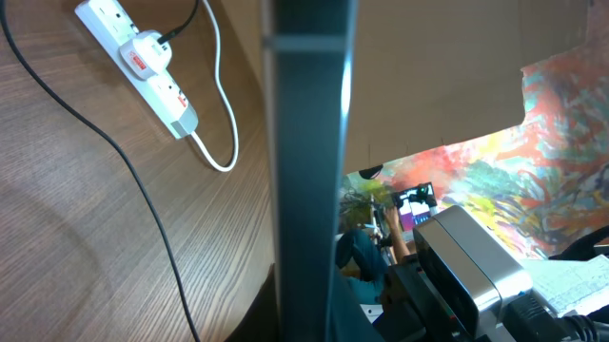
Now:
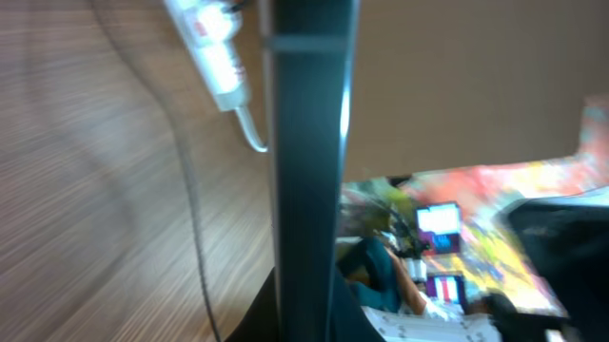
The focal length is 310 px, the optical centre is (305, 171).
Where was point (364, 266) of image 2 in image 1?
[354, 260]
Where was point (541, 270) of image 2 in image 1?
moved
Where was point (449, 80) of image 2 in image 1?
[397, 70]
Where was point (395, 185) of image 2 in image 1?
[369, 177]
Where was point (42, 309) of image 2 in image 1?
out of view
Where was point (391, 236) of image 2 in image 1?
[375, 226]
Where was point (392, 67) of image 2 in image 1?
hidden
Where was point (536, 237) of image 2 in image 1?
moved
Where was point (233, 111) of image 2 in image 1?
[189, 137]
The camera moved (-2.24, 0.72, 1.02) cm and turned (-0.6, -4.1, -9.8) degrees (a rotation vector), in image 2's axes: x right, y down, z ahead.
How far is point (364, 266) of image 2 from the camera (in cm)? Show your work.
In image 1: (354, 260)
Lens distortion: small
With the camera's turn undone = (354, 260) rotated by (0.6, 4.1, 9.8) degrees = (361, 267)
Parallax in x = 361 - 364 = -3 px, too small to triangulate
Depth by eye ≈ 175.6 cm
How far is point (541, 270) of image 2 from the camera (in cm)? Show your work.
In image 1: it moved, so can't triangulate
Depth by eye ≈ 17.2 cm
